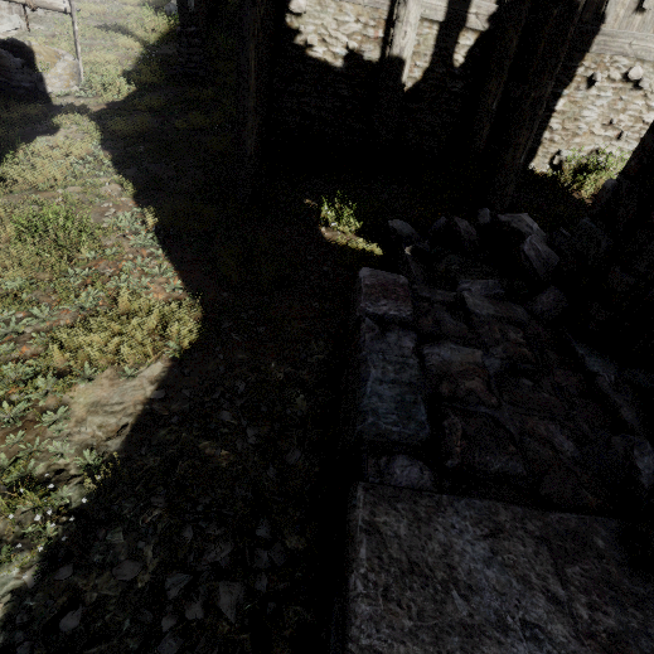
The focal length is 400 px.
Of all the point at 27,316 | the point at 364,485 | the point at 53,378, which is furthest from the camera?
the point at 27,316

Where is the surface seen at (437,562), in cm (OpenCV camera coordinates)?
(57, 121, 200)

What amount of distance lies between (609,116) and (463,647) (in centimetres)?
1136

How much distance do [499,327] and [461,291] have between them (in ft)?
2.27

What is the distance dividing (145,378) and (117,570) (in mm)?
1854

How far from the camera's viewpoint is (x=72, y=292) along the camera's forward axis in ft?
17.2

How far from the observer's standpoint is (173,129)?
9.86 metres

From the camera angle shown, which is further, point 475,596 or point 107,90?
point 107,90

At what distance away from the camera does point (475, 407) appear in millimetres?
3029

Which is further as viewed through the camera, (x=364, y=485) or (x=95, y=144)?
(x=95, y=144)

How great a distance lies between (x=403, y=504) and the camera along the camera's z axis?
222 centimetres

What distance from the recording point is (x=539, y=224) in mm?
7366

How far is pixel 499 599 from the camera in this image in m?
1.90

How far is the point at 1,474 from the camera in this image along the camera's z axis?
338 centimetres

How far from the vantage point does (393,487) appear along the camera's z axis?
7.60 feet

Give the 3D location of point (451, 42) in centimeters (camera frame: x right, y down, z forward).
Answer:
(248, -555, 798)

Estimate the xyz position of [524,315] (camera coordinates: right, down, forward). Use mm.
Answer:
(2213, -115, 4371)

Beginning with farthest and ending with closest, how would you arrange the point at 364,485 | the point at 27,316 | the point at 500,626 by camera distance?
the point at 27,316
the point at 364,485
the point at 500,626

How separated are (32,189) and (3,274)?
2.83m

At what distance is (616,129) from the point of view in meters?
9.29

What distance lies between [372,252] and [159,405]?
3.65 m

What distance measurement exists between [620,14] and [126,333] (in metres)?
10.8

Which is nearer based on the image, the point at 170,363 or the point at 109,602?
the point at 109,602
